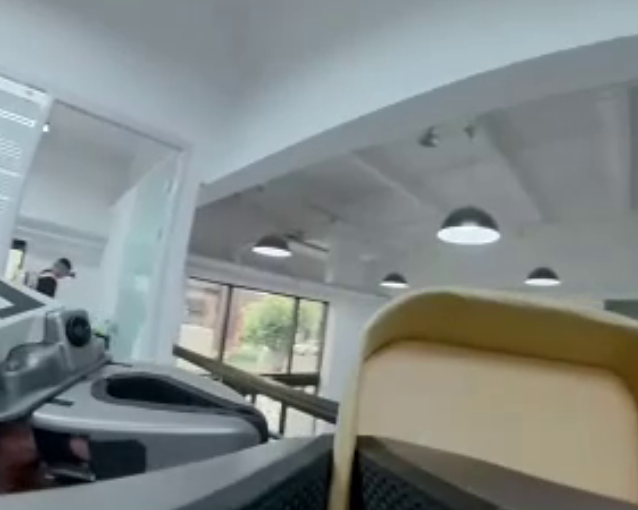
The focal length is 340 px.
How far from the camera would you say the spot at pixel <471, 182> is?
4.63 m, roughly.
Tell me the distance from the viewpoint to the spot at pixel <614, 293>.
It's 4.72 m away.
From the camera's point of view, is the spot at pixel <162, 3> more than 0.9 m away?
Yes
